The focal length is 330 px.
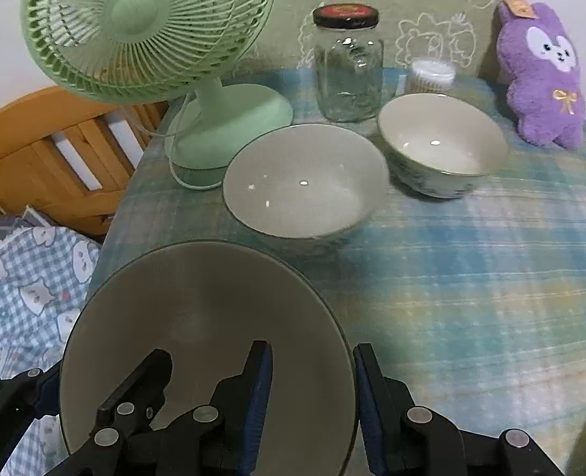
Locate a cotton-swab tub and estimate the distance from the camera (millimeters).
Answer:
[430,75], 321 millimeters

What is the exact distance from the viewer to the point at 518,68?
0.315 m

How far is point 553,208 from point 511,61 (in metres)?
0.208

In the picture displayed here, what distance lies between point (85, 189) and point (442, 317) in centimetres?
78.5

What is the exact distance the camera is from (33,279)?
0.587 metres

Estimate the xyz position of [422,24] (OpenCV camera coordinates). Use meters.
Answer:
(0.180, -0.316, 0.376)

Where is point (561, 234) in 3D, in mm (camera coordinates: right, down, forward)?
(282, -12, 261)

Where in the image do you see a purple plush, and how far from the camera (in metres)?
(545, 70), 0.285 metres

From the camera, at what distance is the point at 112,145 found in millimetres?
558

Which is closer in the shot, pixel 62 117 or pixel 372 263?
pixel 372 263

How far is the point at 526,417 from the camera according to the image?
0.175 m

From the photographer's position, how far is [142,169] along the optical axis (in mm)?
395

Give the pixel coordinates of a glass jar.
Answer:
[348, 65]

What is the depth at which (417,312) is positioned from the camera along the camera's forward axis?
241 mm

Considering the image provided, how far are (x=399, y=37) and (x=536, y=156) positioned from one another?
25.5 cm

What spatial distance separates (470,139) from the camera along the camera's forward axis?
0.941ft

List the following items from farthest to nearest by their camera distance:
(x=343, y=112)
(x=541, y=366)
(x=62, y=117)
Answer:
(x=62, y=117) → (x=343, y=112) → (x=541, y=366)

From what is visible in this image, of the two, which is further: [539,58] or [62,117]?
[62,117]

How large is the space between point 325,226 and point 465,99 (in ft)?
1.045

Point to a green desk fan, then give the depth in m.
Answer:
(148, 11), 0.179 m

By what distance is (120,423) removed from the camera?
0.242 ft
